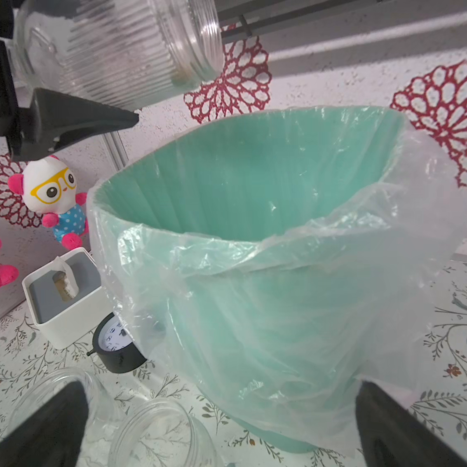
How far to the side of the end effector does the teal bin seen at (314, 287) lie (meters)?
0.041 meters right
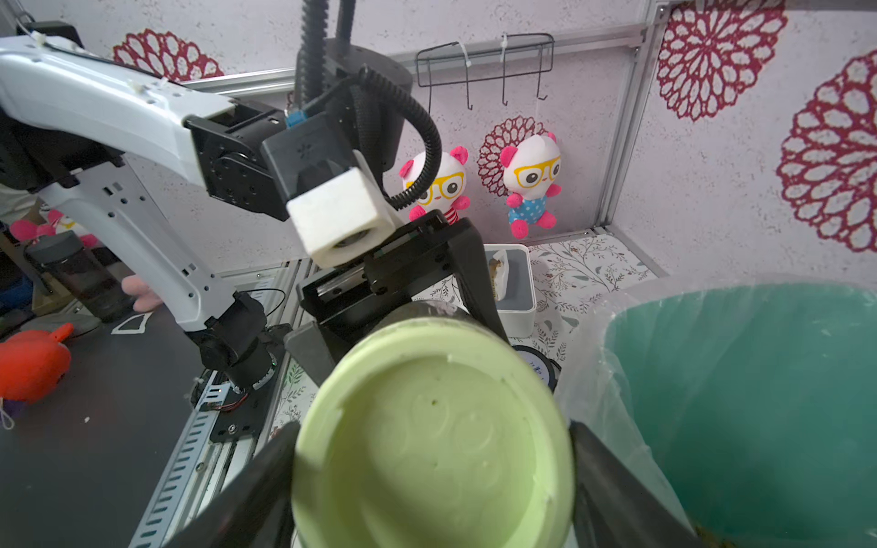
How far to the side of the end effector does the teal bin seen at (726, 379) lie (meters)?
0.230 meters right
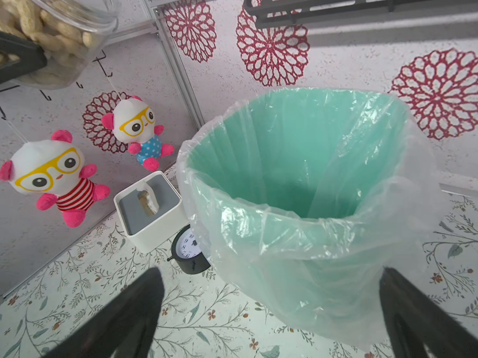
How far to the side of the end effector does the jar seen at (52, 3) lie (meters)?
0.173 meters left
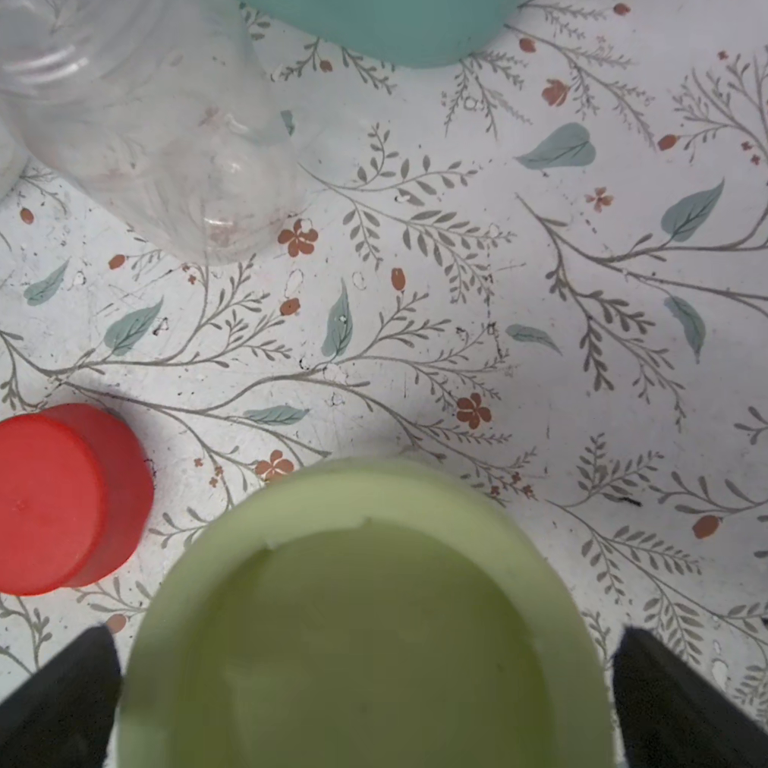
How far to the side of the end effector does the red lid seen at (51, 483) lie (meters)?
0.123 meters left
